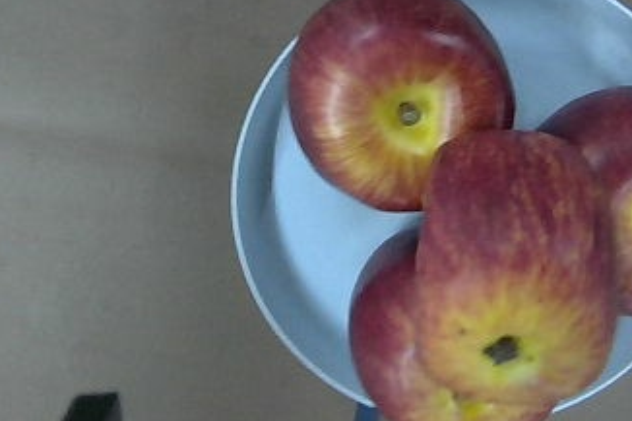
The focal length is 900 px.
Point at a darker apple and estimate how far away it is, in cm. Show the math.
Location: (518, 317)
Edges: (516, 132), (516, 402)
Span in pixels = 402 - 132 = 270 px
Actual span ≈ 7.3 cm
Depth = focal length · actual span / span in pixels = 900 · 7.3 / 270 = 24.3 cm
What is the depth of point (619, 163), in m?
0.282
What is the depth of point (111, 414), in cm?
13.9
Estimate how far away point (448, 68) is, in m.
0.276
